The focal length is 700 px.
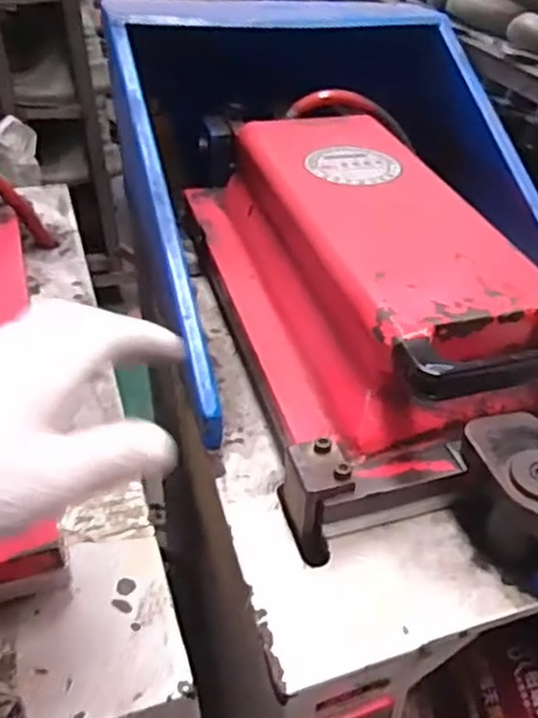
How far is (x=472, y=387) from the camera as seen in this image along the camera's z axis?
1.538 feet

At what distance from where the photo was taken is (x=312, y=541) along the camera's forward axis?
1.616ft

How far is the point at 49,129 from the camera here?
75.62 inches

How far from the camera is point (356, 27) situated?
2.795 feet

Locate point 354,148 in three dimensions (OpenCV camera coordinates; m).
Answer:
(0.090, -0.213, 0.722)

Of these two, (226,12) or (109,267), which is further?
(109,267)

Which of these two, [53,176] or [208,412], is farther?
[53,176]

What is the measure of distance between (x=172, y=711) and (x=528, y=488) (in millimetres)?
260

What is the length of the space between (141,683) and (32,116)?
5.707ft

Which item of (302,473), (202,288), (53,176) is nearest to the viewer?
(302,473)

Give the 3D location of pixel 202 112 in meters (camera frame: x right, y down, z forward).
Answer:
(-0.072, -0.287, 0.856)

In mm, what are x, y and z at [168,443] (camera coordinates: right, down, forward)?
(-46, 41, 345)

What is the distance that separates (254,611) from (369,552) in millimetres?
90

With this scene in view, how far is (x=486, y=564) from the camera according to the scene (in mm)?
475

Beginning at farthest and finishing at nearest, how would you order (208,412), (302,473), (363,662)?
(208,412), (302,473), (363,662)

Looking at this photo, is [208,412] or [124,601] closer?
[124,601]

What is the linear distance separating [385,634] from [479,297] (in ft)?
0.808

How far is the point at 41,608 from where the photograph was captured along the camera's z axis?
0.470 m

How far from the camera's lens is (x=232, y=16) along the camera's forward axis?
2.722ft

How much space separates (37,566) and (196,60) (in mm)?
596

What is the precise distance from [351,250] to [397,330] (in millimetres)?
116

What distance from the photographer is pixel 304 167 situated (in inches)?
27.16

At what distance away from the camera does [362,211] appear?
2.048ft
